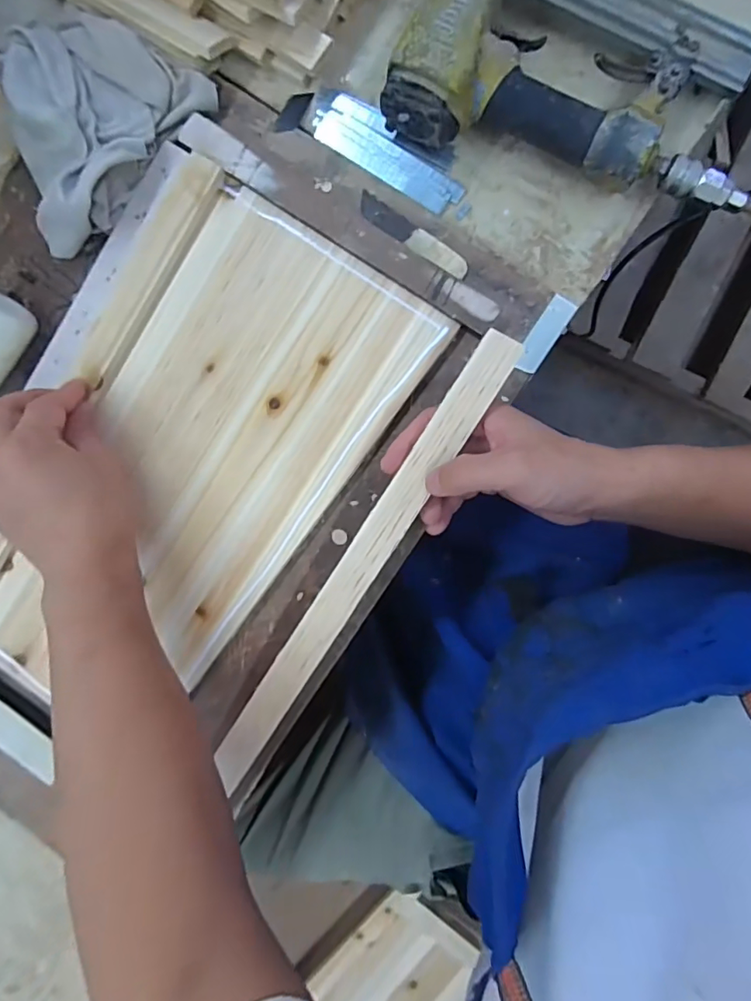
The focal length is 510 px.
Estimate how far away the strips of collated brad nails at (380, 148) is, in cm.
40.3
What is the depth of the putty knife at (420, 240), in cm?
39.5
